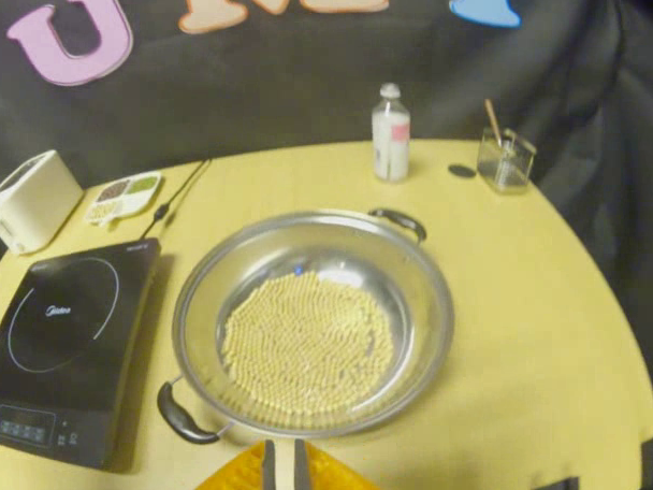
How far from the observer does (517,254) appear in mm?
456

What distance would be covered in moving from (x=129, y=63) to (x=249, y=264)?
1.665 feet

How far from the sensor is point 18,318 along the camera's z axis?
34.0cm

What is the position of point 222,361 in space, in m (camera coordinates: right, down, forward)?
(-0.110, 0.140, 0.335)

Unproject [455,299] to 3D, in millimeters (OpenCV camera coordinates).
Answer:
(161, 69, 399)

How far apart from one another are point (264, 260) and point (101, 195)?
0.488 meters

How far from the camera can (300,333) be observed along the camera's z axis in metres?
0.368

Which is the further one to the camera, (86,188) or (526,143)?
(86,188)

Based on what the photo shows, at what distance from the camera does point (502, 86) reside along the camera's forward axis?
23.50 inches

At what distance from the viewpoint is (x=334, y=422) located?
10.74 inches

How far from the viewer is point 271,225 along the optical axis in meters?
0.424

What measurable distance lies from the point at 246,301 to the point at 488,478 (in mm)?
355

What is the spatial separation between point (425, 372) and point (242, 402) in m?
0.177

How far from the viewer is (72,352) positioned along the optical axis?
0.302 meters

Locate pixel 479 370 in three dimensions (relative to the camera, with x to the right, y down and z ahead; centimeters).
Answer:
(17.2, 14.4, 32.4)

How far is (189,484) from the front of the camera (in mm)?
233

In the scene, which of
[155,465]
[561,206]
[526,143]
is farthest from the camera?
[561,206]

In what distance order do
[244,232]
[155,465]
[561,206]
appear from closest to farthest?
1. [155,465]
2. [244,232]
3. [561,206]

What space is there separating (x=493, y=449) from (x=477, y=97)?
0.711 m

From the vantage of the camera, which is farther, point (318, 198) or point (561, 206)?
point (561, 206)

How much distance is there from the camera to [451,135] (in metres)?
0.711

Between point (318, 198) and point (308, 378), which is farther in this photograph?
point (318, 198)

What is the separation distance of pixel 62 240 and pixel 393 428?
69.4cm
